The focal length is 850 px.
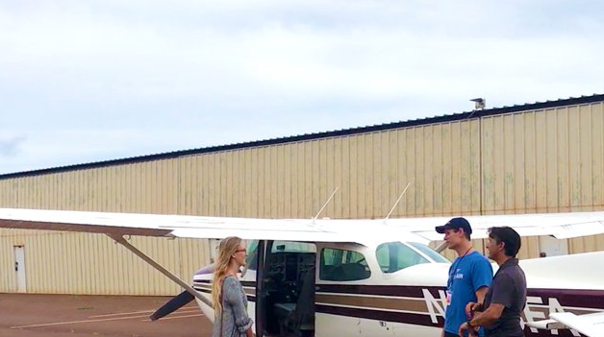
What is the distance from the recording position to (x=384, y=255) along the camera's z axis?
849 cm

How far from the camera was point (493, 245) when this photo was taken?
605 centimetres

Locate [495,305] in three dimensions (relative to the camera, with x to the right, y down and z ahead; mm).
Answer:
(1326, 940, 5734)

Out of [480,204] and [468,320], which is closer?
[468,320]

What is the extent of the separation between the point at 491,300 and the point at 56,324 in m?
15.5

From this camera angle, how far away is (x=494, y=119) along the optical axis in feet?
67.5

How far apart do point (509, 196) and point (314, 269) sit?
12.2 m

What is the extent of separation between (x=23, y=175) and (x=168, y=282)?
996 cm

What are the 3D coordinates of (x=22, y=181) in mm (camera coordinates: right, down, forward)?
(-11214, 560, 34427)

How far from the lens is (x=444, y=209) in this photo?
69.9 feet

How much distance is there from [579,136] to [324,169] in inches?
299

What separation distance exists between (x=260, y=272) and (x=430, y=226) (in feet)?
9.91

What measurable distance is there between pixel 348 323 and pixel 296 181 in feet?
53.6

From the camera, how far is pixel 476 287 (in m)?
6.21

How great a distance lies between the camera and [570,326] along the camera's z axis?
548cm

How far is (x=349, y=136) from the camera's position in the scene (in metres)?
23.6

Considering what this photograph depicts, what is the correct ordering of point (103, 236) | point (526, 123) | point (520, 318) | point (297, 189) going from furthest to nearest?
1. point (103, 236)
2. point (297, 189)
3. point (526, 123)
4. point (520, 318)

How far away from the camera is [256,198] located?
2605 centimetres

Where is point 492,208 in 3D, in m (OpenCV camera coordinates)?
(4.60, 0.97, 20.35)

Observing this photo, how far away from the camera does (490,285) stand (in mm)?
6041

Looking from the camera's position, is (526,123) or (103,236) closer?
(526,123)

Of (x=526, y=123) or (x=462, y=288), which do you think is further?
(x=526, y=123)

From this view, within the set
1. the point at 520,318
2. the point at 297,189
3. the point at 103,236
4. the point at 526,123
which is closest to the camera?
the point at 520,318
